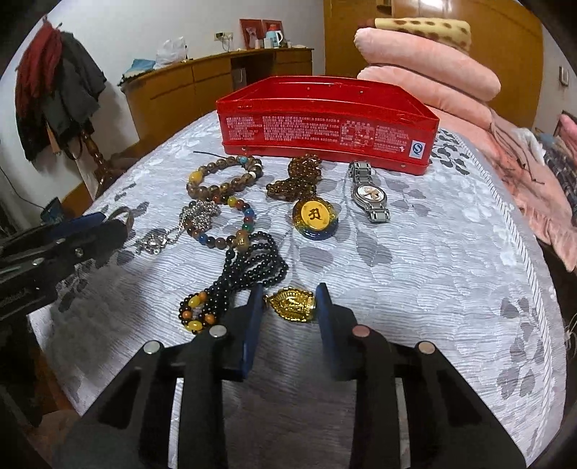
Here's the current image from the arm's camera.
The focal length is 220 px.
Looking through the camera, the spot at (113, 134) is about 1.220 m away.
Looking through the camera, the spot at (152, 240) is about 0.159 m away.
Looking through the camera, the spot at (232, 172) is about 0.222 m away.
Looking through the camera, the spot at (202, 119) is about 0.379 m away.
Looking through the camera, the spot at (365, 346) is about 0.065 m away.
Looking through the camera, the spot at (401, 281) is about 0.128 m away.
